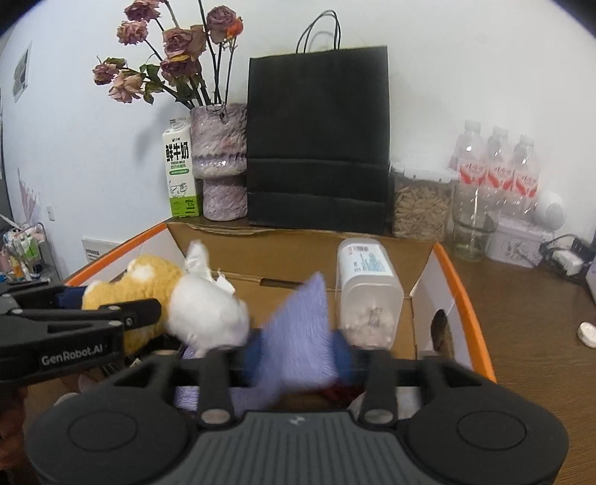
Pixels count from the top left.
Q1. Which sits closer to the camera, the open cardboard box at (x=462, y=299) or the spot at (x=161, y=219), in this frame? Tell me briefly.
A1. It looks like the open cardboard box at (x=462, y=299) is nearer.

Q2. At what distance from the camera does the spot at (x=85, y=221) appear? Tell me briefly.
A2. The camera is 0.937 meters from the spot at (x=85, y=221).

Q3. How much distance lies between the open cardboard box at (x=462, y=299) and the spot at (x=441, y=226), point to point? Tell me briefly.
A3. Approximately 0.298 meters.

